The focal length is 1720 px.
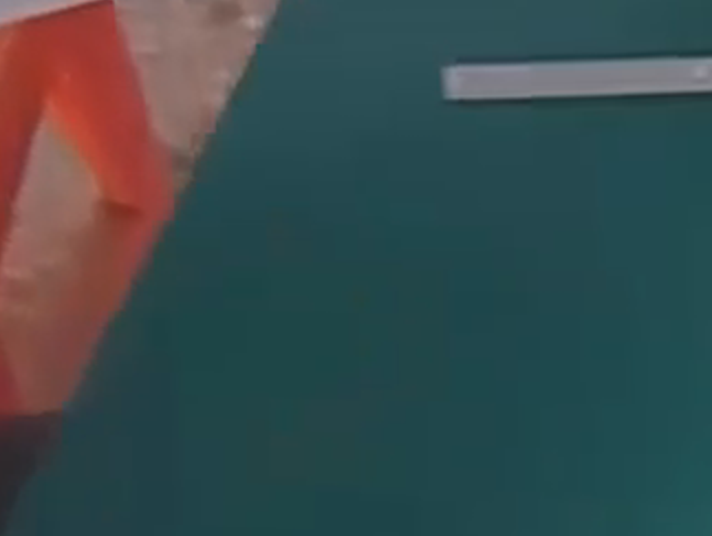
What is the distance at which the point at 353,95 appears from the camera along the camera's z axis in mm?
467

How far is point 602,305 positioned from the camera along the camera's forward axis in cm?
45.8

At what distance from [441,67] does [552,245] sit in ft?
0.195

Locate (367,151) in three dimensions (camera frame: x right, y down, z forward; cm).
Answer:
(0.3, -3.1, 46.3)

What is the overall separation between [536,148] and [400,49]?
0.046 m

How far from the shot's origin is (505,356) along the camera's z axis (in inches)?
17.64

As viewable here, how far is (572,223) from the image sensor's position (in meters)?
0.464

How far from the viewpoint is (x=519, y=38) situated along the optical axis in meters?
0.484

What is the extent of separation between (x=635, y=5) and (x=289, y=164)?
0.366 feet

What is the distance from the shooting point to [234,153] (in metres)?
0.456

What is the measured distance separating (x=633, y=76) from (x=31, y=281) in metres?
0.920

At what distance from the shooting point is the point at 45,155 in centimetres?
131.7

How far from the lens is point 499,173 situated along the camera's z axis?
0.468 m

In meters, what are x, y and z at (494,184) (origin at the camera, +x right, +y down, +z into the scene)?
(0.037, -0.022, 0.466)

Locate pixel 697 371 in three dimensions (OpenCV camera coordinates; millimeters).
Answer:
(90, 27, 451)

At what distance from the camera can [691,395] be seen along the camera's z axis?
1.468ft
